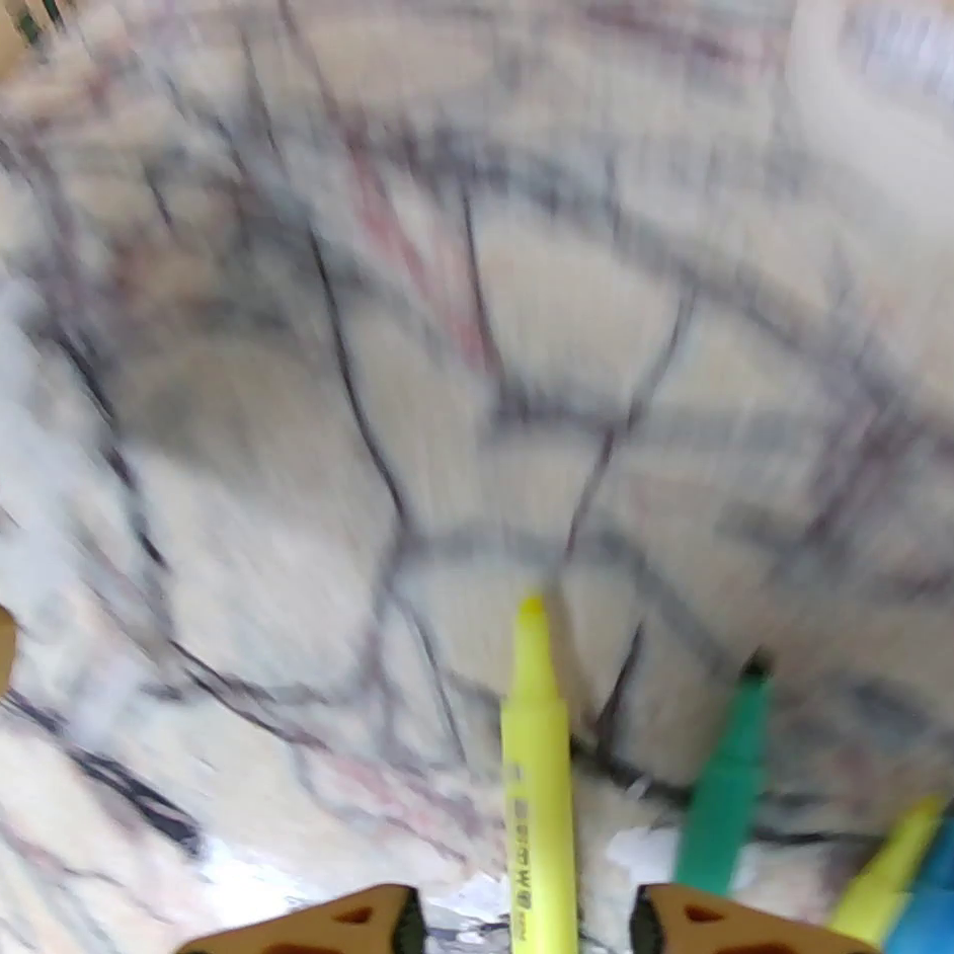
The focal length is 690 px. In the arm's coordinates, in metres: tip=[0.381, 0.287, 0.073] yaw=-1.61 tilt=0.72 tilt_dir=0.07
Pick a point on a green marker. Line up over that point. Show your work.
Green marker: pixel (715, 829)
Spot straight below the gripper: (567, 800)
Error right in the image ≈ 0.034 m
Error up in the image ≈ -0.008 m
Image right, in the arm's axes = (cos(yaw), sin(yaw)) = (cos(-1.61), sin(-1.61)) = (-0.039, -0.999)
Image up, in the arm's axes = (-sin(yaw), cos(yaw)) = (0.999, -0.039)
Move = error right × image right + error up × image up = 0.034 × (-0.039, -0.999) + (-0.008) × (0.999, -0.039) = (-0.009, -0.034) m
Goal = tip + move = (0.381, 0.287) + (-0.009, -0.034) = (0.372, 0.253) m
Length of the move = √((-0.009)² + (-0.034)²) = 0.035 m
Lined up to begin with (within 0.02 m)? 0.035 ≥ 0.02, so no
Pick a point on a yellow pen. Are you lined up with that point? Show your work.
Yellow pen: pixel (873, 901)
Spot straight below the gripper: (567, 800)
Error right in the image ≈ 0.074 m
Error up in the image ≈ -0.031 m
Image right, in the arm's axes = (cos(yaw), sin(yaw)) = (cos(-1.61), sin(-1.61)) = (-0.039, -0.999)
Image up, in the arm's axes = (-sin(yaw), cos(yaw)) = (0.999, -0.039)
Move = error right × image right + error up × image up = 0.074 × (-0.039, -0.999) + (-0.031) × (0.999, -0.039) = (-0.034, -0.073) m
Goal = tip + move = (0.381, 0.287) + (-0.034, -0.073) = (0.347, 0.214) m
Length of the move = √((-0.034)² + (-0.073)²) = 0.081 m
Lined up (within 0.02 m)? 0.081 ≥ 0.02, so no
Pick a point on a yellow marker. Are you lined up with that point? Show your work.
Yellow marker: pixel (536, 721)
Spot straight below the gripper: (567, 800)
Error right in the image ≈ -0.007 m
Error up in the image ≈ 0.019 m
Image right, in the arm's axes = (cos(yaw), sin(yaw)) = (cos(-1.61), sin(-1.61)) = (-0.039, -0.999)
Image up, in the arm's axes = (-sin(yaw), cos(yaw)) = (0.999, -0.039)
Move = error right × image right + error up × image up = -0.007 × (-0.039, -0.999) + 0.019 × (0.999, -0.039) = (0.019, 0.006) m
Goal = tip + move = (0.381, 0.287) + (0.019, 0.006) = (0.400, 0.293) m
Length of the move = √(0.019² + 0.006²) = 0.01992 m
Lined up (within 0.02 m)? 0.01992 < 0.02, so yes
